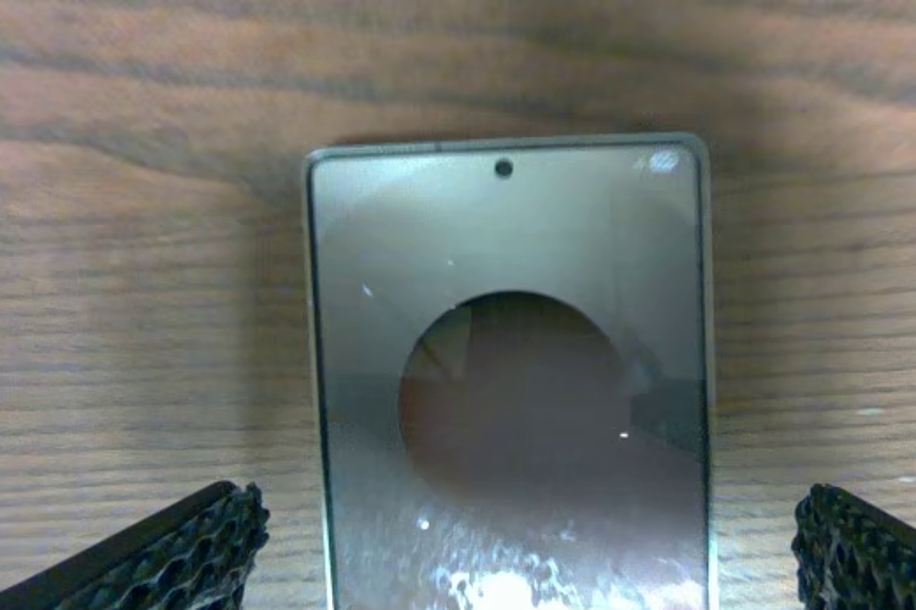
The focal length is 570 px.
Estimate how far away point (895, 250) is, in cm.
12.3
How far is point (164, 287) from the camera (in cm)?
11.8
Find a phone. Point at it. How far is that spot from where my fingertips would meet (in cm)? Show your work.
Where the fingertips would meet: pixel (524, 519), depth ≈ 9.5 cm
Phone: pixel (512, 266), depth ≈ 10.8 cm
Forward = object depth − fingertip depth = 10.8 − 9.5 = 1.3 cm
Right of the fingertips ≈ -0.2 cm
Down from the fingertips ≈ -4.3 cm
Total distance = √(forward² + right² + down²) = √(1.3² + (-0.2)² + (-4.3)²) = 4.5 cm
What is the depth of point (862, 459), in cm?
12.5
